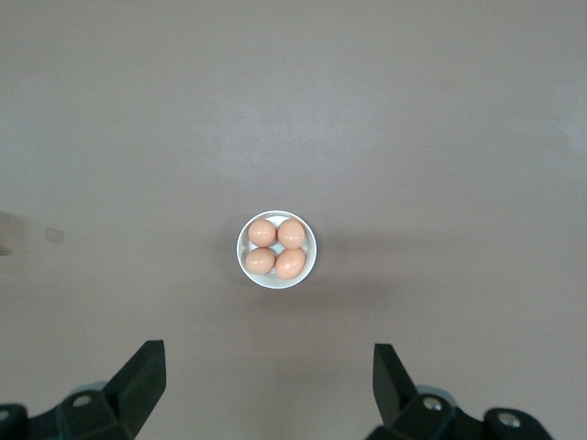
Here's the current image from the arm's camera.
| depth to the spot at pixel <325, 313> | 59.4cm |
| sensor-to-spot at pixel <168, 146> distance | 56.0cm |
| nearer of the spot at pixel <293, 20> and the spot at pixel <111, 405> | The spot at pixel <111, 405> |
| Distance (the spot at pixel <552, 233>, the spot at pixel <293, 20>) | 53.4cm |
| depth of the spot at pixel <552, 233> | 57.4cm |
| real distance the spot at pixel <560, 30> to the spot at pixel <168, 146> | 62.7cm |
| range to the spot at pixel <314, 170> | 56.4cm |
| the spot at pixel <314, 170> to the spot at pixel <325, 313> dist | 23.6cm |
